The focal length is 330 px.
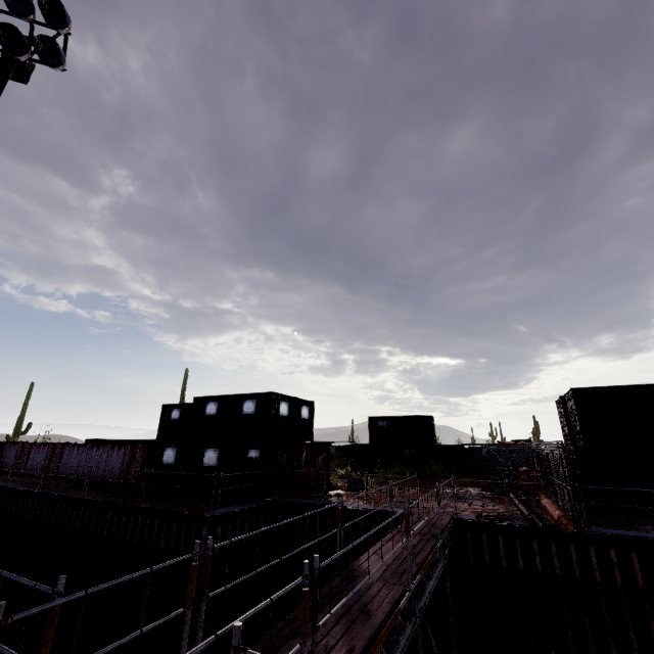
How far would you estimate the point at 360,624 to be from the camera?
4805mm

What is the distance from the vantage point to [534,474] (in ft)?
54.3

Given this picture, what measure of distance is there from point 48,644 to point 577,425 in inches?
765

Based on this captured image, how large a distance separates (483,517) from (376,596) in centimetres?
821

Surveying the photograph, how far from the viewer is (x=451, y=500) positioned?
52.0 ft

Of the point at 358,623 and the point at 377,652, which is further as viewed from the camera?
the point at 358,623

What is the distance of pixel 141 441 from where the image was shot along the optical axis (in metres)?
18.1

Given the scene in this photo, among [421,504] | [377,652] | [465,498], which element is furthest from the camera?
[465,498]

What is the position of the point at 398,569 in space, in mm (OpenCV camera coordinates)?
(1501, 5129, 6910)

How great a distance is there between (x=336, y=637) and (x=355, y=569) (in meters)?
2.68

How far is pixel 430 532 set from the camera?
9.76 m

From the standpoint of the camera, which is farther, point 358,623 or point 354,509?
point 354,509

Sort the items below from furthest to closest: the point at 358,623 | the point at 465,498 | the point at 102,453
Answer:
the point at 102,453 → the point at 465,498 → the point at 358,623

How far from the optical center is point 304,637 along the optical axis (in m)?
3.00

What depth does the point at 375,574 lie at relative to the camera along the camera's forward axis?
6629 millimetres

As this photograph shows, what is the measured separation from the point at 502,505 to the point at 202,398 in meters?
16.9

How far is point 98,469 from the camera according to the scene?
744 inches

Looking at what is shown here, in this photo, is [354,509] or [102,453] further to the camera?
[102,453]

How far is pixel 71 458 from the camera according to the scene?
802 inches

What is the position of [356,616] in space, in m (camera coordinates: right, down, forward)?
(0.44, 4.42, 4.99)

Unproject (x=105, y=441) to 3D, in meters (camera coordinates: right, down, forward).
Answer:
(-13.17, 6.84, 19.47)

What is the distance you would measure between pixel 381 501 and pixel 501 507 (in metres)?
4.93

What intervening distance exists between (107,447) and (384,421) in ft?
73.9
